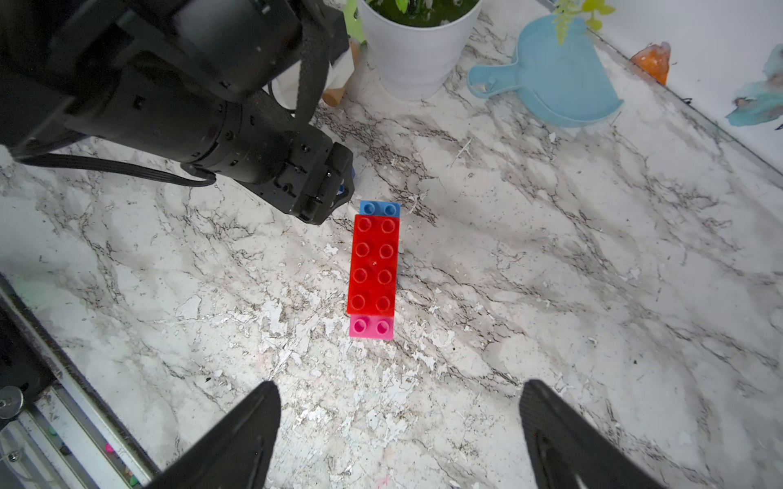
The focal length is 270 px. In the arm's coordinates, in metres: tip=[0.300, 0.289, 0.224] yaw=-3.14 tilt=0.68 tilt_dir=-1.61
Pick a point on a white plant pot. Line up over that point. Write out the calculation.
White plant pot: at (413, 46)
Where the gripper would land: (388, 336)
Offset right in the picture ≈ 0.018 m
Offset up in the picture ≈ 0.249 m
Picture right, in the arm's axes = (cos(yaw), sin(yaw)) = (cos(-3.14), sin(-3.14)) = (-1.000, -0.002)
Picture up, in the arm's axes = (-sin(yaw), cos(yaw)) = (0.002, -1.000)
Move = offset right × picture right + offset up × picture up = 0.018 × (-1.000, -0.002) + 0.249 × (0.002, -1.000) = (-0.018, -0.249) m
Target = tip + move = (0.300, 0.289) + (-0.018, -0.249) = (0.282, 0.040) m
Distance to move = √((-0.018)² + (-0.249)²) = 0.250 m
Lined up before moving (within 0.02 m)? 0.250 ≥ 0.02, so no
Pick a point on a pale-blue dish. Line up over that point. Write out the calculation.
Pale-blue dish: at (551, 80)
Where the gripper would land: (388, 336)
Offset right in the picture ≈ 0.203 m
Offset up in the picture ≈ 0.295 m
Picture right, in the arm's axes = (cos(yaw), sin(yaw)) = (cos(-3.14), sin(-3.14)) = (-1.000, -0.002)
Picture up, in the arm's axes = (-sin(yaw), cos(yaw)) = (0.002, -1.000)
Move = offset right × picture right + offset up × picture up = 0.203 × (-1.000, -0.002) + 0.295 × (0.002, -1.000) = (-0.202, -0.295) m
Target = tip + move = (0.300, 0.289) + (-0.202, -0.295) = (0.098, -0.006) m
Distance to move = √((-0.202)² + (-0.295)²) = 0.358 m
Lined up before moving (within 0.02 m)? 0.358 ≥ 0.02, so no
